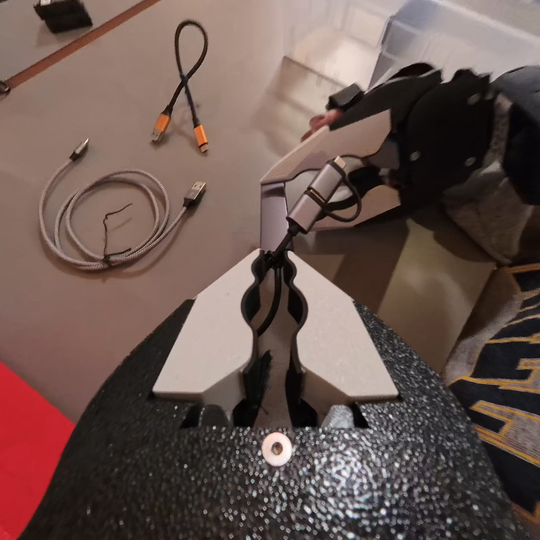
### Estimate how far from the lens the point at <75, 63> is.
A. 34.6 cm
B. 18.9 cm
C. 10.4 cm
A.

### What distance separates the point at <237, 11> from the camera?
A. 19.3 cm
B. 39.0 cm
B.

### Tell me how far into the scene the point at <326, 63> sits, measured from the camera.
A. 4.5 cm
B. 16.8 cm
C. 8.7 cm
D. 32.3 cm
D.

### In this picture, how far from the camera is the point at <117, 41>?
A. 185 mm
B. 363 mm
B.

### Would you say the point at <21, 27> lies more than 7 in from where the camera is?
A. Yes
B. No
A.

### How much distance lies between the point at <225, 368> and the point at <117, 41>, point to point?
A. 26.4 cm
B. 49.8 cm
B.

